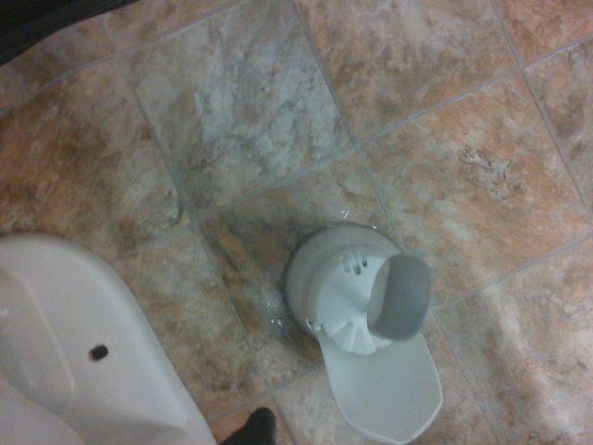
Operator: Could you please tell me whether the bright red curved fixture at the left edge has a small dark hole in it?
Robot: The curved fixture at the left edge does have a small dark hole, but it is white rather than red.
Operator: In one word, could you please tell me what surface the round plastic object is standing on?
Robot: Floor
Operator: Estimate the camera's range to the holder at pixel (346, 294). Give it in cm.
Robot: 43.8 cm
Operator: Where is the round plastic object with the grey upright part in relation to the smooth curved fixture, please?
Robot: To the right of the fixture
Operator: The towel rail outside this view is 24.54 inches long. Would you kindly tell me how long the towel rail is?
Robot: The towel rail is 24.54 inches long.
